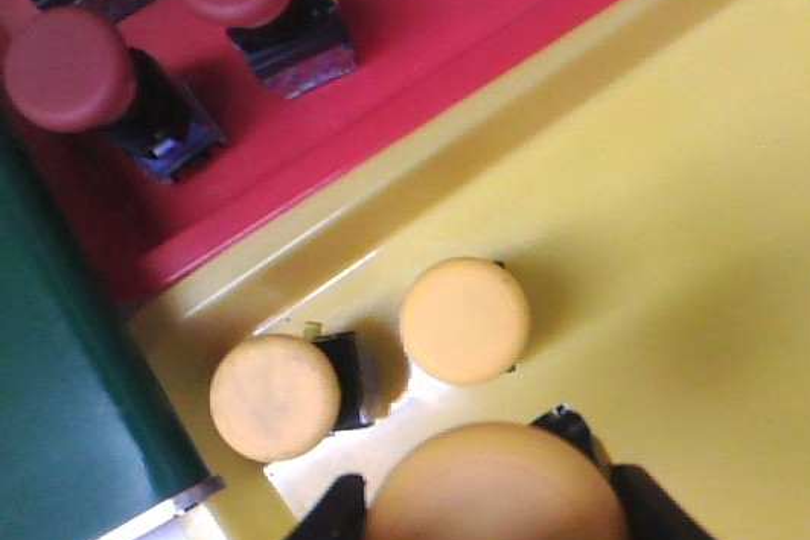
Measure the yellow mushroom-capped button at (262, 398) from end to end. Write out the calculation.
True size ≈ 3.8 cm
Edges: (210, 398), (340, 398)
Apparent size = 340 − 210 = 130 px
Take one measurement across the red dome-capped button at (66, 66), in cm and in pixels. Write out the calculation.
True size ≈ 3.7 cm
Edges: (48, 10), (87, 129)
Apparent size = √((87 − 48)² + (129 − 10)²) = 125 px
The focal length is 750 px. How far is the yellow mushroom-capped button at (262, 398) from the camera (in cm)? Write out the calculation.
Distance = focal length × true size / apparent size = 750 × 3.8 / 130 = 21.9 cm
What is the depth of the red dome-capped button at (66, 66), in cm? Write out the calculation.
Distance = focal length × true size / apparent size = 750 × 3.7 / 125 = 22.2 cm
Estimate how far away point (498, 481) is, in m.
0.098
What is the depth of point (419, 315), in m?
0.219
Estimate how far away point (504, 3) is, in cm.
29.3
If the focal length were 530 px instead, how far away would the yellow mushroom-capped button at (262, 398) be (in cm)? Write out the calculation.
Distance = focal length × true size / apparent size = 530 × 3.8 / 130 = 15.5 cm
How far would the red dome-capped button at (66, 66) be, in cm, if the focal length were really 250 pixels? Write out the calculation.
Distance = focal length × true size / apparent size = 250 × 3.7 / 125 = 7.4 cm
